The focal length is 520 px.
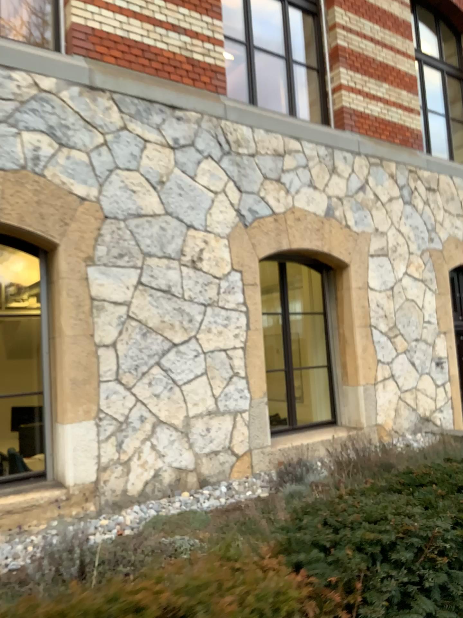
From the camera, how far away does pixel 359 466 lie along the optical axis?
13.0 ft

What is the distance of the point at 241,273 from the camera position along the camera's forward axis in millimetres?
4969

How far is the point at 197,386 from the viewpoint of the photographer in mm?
4570

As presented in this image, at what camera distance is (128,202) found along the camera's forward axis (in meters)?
4.36

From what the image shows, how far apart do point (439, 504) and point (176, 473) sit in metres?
3.09

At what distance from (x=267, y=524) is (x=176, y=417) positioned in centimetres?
296

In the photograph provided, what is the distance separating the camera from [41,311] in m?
4.18

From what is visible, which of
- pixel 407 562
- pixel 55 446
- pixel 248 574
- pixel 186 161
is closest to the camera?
pixel 248 574

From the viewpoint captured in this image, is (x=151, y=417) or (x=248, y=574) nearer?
(x=248, y=574)

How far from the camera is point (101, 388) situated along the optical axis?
4.11m

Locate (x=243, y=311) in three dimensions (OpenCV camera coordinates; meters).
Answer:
(0.12, 0.09, 4.93)

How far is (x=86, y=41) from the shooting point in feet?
14.3

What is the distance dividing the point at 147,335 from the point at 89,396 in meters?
0.69

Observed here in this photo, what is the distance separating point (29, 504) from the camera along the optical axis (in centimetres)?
366

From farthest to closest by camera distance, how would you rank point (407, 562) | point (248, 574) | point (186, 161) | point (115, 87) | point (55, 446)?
point (186, 161), point (115, 87), point (55, 446), point (407, 562), point (248, 574)

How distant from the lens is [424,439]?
13.6ft

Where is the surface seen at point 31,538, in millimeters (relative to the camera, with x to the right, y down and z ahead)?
(-1164, 1378, 3023)

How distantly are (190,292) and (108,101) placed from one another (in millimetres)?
1750

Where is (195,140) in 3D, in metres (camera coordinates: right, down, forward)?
(-0.33, -1.51, 4.83)

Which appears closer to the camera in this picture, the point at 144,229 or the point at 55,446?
the point at 55,446

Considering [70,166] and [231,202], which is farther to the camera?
[231,202]

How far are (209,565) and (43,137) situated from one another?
11.7 feet

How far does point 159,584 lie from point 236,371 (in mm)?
3626
